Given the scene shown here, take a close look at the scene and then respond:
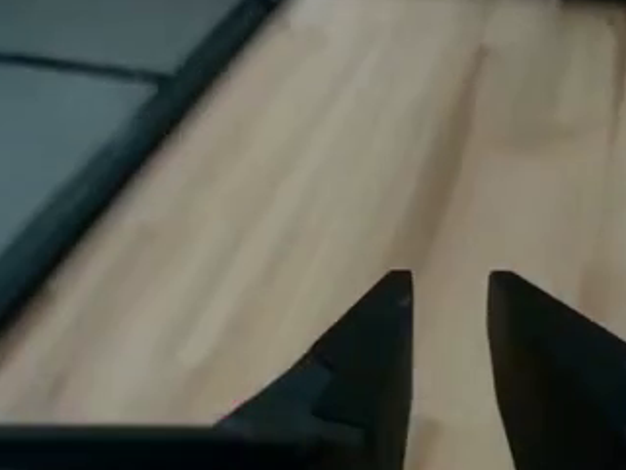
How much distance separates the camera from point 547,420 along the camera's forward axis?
7.7 centimetres

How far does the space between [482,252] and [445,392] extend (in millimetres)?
112

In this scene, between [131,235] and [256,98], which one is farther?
[256,98]

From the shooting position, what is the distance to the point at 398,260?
456mm

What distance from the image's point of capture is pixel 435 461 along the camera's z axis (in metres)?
0.36

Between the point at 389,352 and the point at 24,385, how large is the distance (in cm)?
43.2

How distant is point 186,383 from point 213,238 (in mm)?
123

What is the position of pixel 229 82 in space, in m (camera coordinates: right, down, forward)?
(-0.083, -0.154, 0.647)

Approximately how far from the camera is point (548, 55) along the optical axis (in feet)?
1.91

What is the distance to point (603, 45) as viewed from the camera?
0.58 metres

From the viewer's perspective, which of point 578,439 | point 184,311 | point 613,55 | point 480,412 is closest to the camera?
point 578,439

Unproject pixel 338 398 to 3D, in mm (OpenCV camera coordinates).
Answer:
(3, 16, 64)

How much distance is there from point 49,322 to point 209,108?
0.25m

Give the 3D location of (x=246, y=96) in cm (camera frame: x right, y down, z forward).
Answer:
(-6.3, -13.6, 62.6)

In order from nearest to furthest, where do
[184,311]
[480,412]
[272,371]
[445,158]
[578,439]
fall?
1. [578,439]
2. [480,412]
3. [272,371]
4. [184,311]
5. [445,158]

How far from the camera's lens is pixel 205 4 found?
98.83 inches

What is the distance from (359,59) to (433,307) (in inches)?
12.31

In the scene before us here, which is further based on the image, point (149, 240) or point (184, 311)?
point (149, 240)

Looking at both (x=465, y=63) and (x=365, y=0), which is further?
(x=365, y=0)

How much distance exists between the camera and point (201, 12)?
2480 millimetres

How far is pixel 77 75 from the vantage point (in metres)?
2.32

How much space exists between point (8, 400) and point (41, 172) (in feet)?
5.48

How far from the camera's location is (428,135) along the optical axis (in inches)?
21.20
